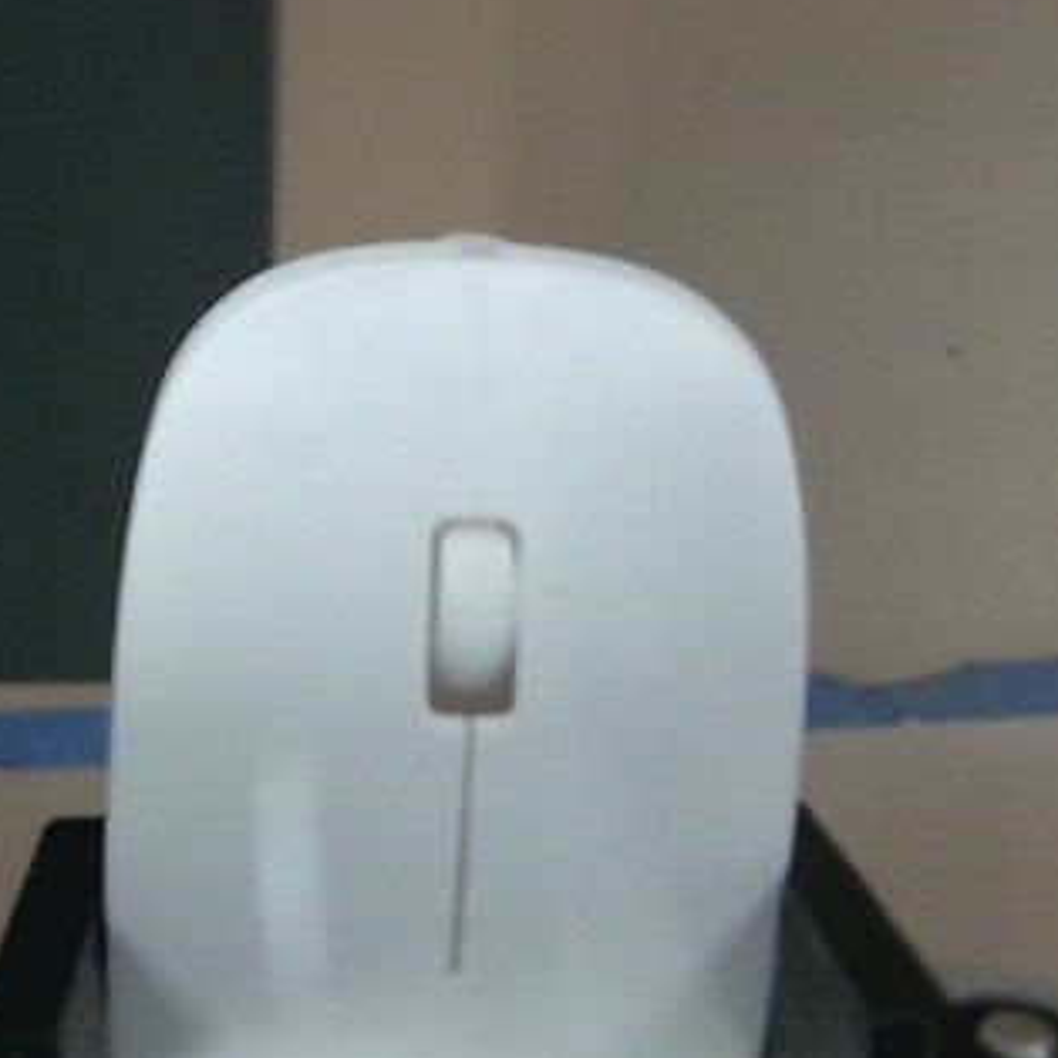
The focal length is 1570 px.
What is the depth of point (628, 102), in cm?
22.4
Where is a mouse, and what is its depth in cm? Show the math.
Location: (459, 635)
Endpoints: (114, 681), (802, 690)
Apparent size = sqrt((802 - 114)**2 + (690 - 681)**2) = 688 px
True size ~ 5.9 cm
Distance = focal length * true size / apparent size = 1570 * 5.9 / 688 = 13.5 cm
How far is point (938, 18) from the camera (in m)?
0.22
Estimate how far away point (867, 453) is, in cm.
23.7
